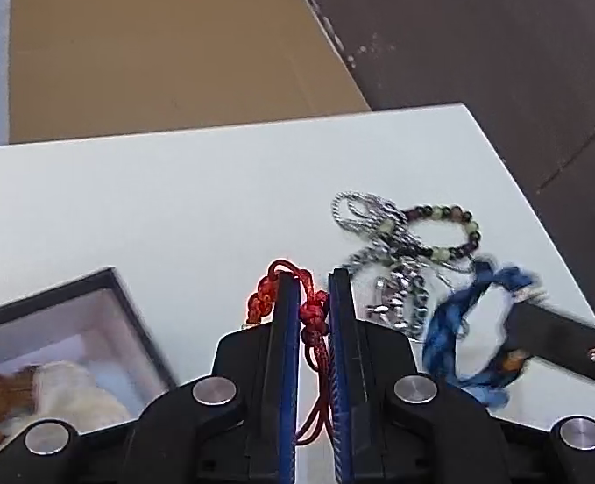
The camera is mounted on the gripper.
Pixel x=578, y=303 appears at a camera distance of 0.355 metres.
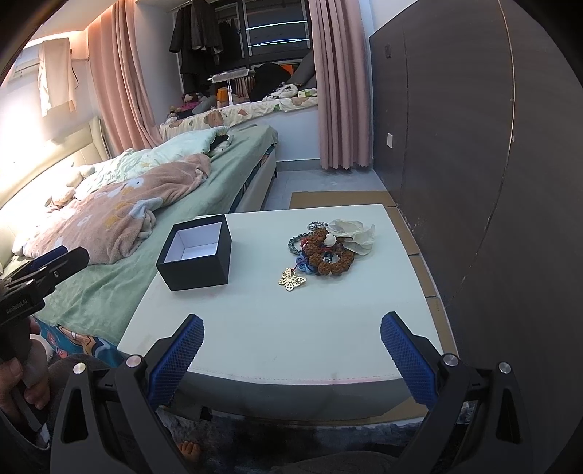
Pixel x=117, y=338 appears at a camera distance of 0.263 metres.
